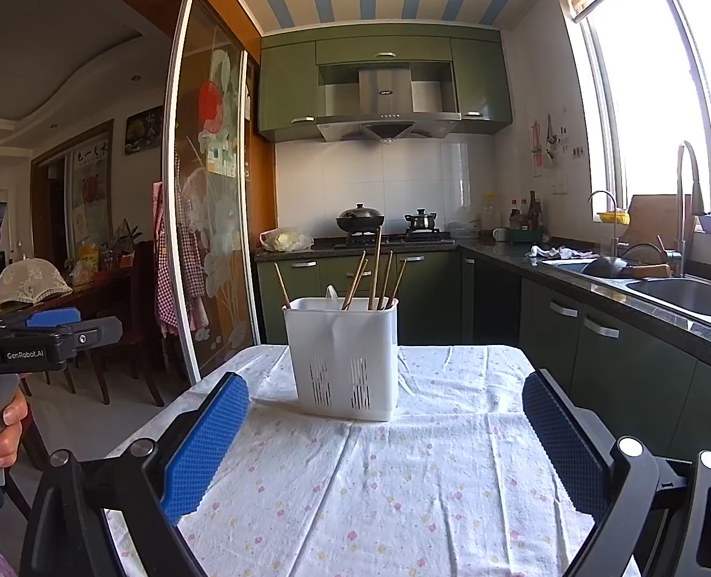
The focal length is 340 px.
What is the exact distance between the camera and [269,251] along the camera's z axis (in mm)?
2147

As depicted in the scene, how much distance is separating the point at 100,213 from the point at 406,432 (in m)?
3.665

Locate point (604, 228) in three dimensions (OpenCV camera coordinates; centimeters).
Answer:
(118.2, -28.4, 128.1)

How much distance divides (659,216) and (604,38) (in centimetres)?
105.5

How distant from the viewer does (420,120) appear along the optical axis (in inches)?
77.58

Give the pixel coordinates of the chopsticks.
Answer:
(375, 272)

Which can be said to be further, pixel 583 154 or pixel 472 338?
pixel 472 338

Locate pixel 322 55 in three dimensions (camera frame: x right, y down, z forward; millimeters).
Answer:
(-264, -1611, 1941)

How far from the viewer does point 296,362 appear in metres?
0.447

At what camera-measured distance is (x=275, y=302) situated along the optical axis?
213.6cm

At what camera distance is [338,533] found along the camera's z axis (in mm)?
250

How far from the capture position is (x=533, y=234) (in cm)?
182.5

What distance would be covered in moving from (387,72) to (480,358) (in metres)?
2.177

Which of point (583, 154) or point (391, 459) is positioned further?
point (583, 154)

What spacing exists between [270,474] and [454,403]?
0.883 feet

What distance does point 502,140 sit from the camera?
222.8 centimetres

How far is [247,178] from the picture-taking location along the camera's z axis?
203.4cm

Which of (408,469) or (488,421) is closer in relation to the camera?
(408,469)
